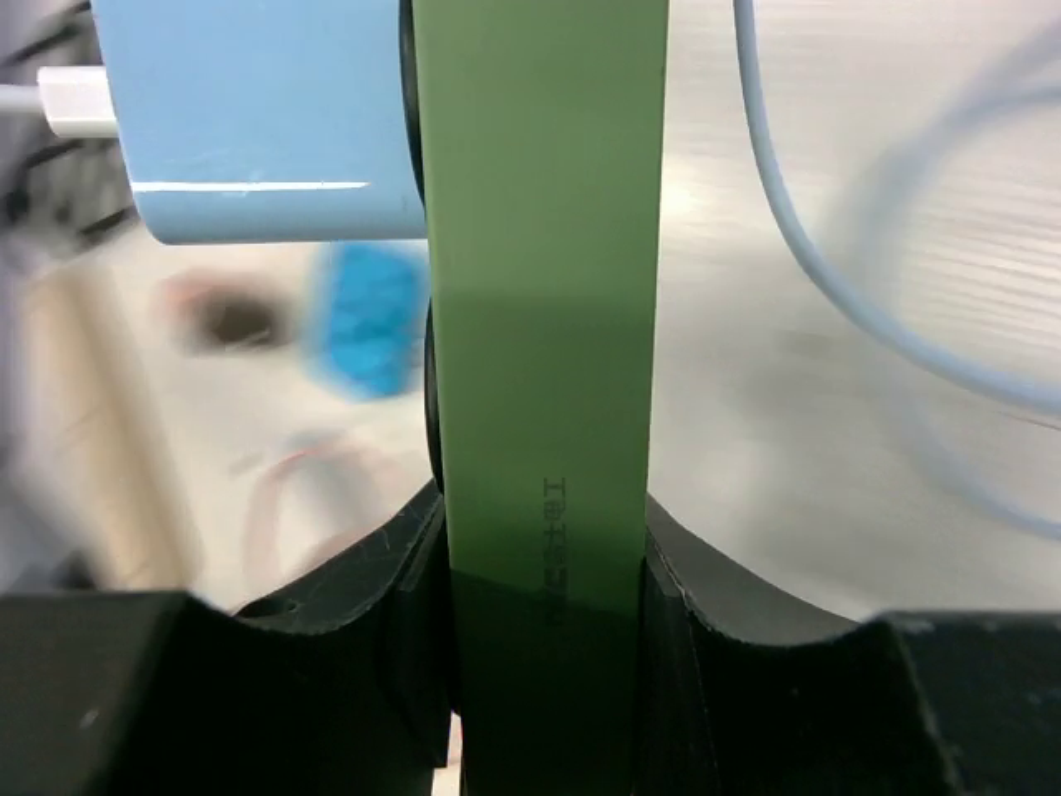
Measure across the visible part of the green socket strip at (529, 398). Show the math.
Physical size ≈ 2.7 cm
Edge pixels: (440, 398), (649, 398)
Size in the image = 649 − 440 = 209 px
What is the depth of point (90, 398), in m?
0.46
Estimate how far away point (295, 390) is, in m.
0.33
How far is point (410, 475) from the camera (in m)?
0.28
